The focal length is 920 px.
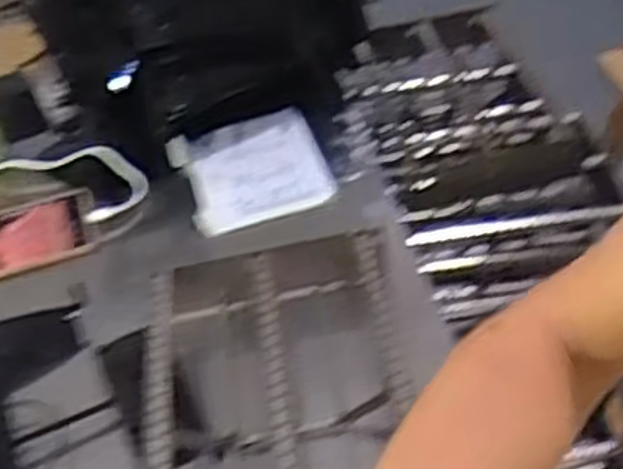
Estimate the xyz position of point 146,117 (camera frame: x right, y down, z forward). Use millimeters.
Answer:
(-173, -122, 974)

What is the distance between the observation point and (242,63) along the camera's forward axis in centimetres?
95.6

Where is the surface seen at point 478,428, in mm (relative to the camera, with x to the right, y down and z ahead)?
(68, 79, 376)

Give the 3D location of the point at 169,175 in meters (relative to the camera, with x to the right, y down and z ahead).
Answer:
(-0.149, -0.062, 0.976)

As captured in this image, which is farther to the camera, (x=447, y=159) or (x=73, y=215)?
(x=447, y=159)

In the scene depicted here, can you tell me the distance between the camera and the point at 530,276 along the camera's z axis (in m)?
1.052

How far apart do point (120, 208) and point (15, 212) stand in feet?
0.334

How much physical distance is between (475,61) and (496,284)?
0.365m

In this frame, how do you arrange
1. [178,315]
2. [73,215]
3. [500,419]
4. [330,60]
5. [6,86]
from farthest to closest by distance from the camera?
[6,86] > [330,60] > [73,215] > [178,315] > [500,419]

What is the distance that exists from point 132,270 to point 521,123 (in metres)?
0.519

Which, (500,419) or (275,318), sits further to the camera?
(275,318)

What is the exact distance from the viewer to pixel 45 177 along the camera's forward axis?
100.6 centimetres

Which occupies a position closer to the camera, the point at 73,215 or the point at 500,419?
the point at 500,419

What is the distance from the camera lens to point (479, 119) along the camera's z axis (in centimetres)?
111.5

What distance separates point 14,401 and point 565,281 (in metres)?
0.513

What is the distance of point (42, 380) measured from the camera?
80.5 centimetres

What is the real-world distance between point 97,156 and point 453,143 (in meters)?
0.425

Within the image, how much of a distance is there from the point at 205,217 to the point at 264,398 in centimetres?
18.4

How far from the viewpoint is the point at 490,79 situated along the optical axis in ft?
3.945

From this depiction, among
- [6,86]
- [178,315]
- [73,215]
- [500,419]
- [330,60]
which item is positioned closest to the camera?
[500,419]

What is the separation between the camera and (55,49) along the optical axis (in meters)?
1.040

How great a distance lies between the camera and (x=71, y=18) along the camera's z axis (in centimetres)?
103.6

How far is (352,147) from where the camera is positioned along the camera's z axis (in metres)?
1.078
